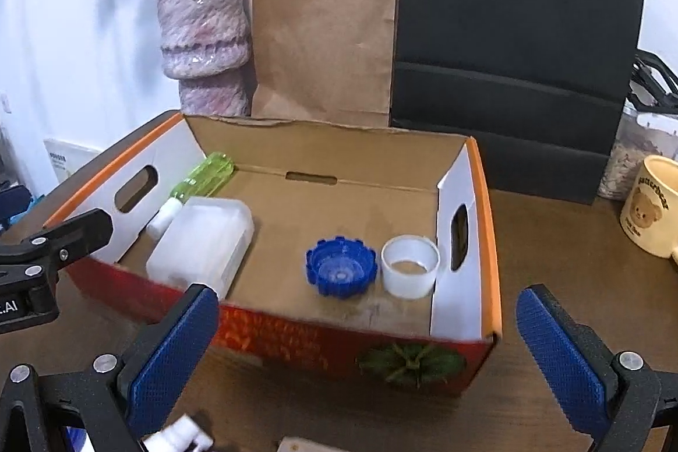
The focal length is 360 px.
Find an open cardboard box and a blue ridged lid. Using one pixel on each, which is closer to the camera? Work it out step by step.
Open cardboard box: at (481, 217), depth ≈ 23.3 cm
Blue ridged lid: at (342, 267), depth ≈ 25.7 cm
Compare the depths: 23.3 < 25.7
Closer: open cardboard box
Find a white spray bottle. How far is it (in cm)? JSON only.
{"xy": [173, 447], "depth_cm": 12.9}
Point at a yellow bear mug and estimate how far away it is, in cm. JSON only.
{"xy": [664, 214], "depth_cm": 26.2}
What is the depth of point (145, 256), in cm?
27.0
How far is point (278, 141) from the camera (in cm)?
37.0
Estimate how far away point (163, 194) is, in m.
0.327
